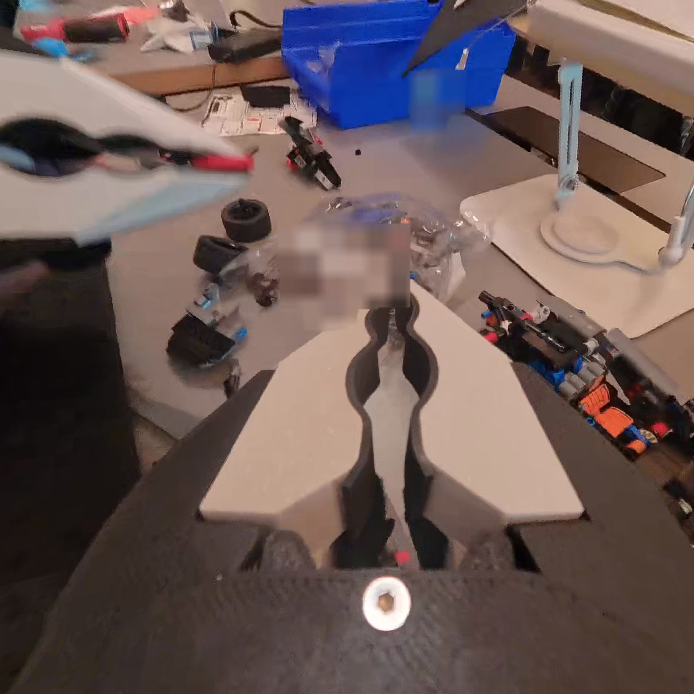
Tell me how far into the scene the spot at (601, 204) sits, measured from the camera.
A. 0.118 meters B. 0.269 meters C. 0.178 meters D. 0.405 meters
D.
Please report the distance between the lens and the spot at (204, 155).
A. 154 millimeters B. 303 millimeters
A.
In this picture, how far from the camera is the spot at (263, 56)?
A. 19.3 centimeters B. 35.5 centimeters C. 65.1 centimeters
C.
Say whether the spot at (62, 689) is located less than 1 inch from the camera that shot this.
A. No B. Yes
A.
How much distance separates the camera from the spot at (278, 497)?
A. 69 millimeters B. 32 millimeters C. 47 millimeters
A.
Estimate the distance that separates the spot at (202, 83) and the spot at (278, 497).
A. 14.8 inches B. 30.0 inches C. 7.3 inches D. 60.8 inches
B.
